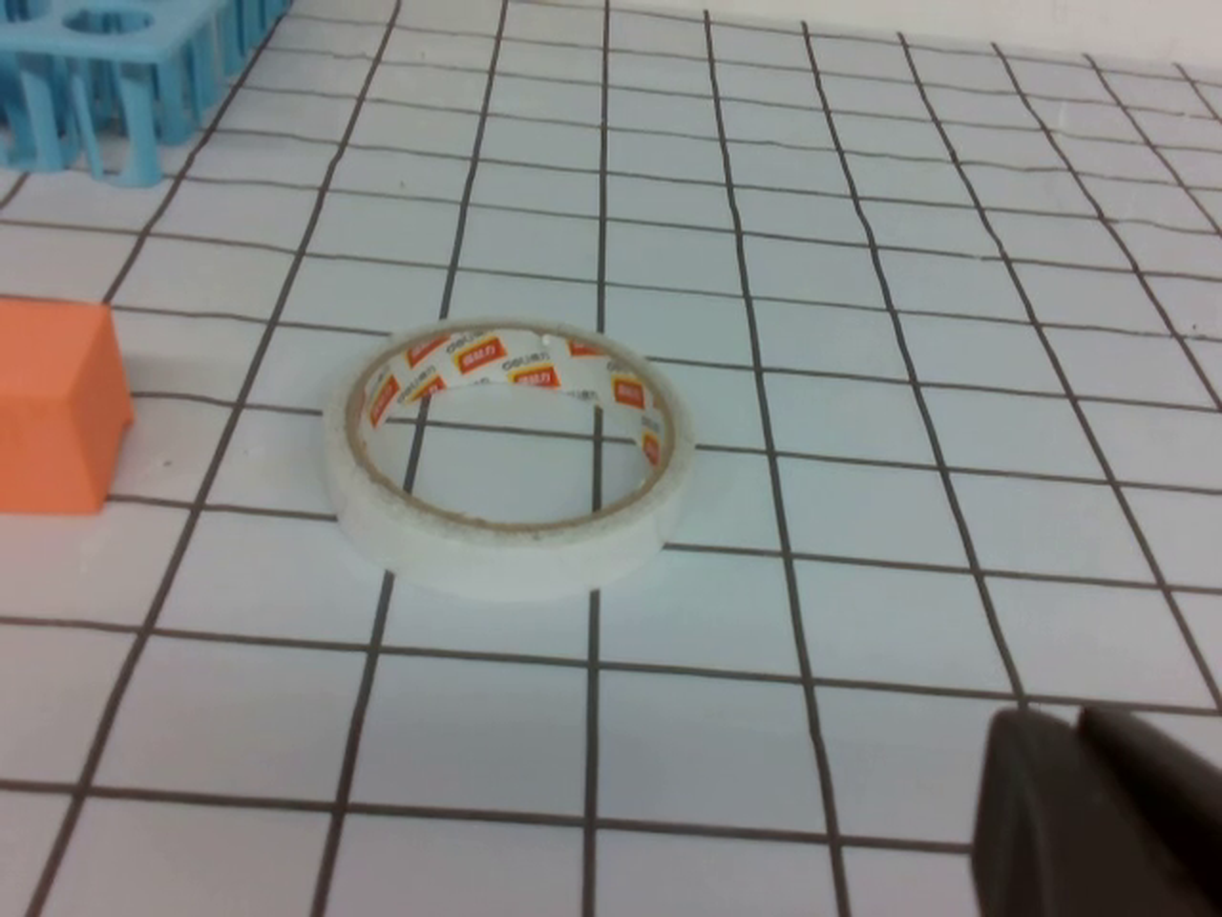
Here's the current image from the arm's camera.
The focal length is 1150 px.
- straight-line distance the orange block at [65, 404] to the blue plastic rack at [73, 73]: 17cm
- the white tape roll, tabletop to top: 2cm
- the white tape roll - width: 9cm
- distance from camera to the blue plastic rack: 37cm
